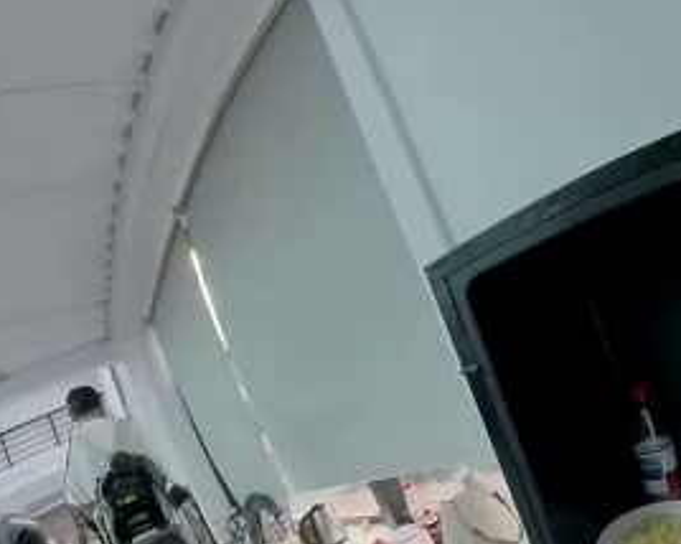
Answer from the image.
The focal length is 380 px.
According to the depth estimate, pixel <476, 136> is 0.8m from the camera.
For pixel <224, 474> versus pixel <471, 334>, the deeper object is pixel <224, 474>.
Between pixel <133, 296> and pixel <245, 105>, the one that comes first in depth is pixel <245, 105>.
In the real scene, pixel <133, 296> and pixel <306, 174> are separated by 3.0m, point to point.
